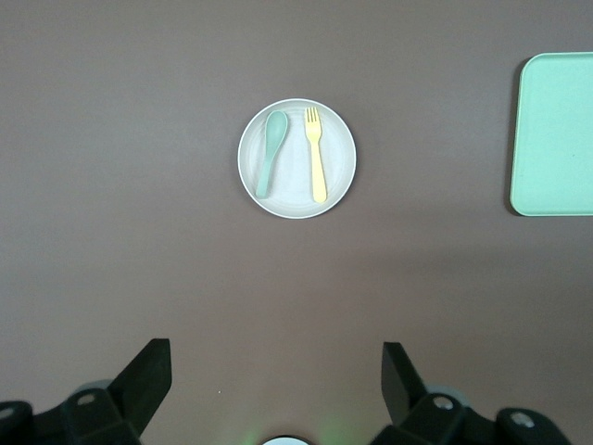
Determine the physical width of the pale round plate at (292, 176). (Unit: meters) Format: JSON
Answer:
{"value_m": 0.202}
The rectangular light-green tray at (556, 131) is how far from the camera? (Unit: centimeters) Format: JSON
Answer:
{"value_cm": 59.5}
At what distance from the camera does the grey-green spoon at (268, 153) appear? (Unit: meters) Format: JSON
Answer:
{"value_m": 0.612}
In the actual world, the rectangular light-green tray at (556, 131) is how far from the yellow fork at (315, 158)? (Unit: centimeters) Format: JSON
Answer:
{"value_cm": 40.5}
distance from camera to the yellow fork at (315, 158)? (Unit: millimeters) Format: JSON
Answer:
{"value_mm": 613}
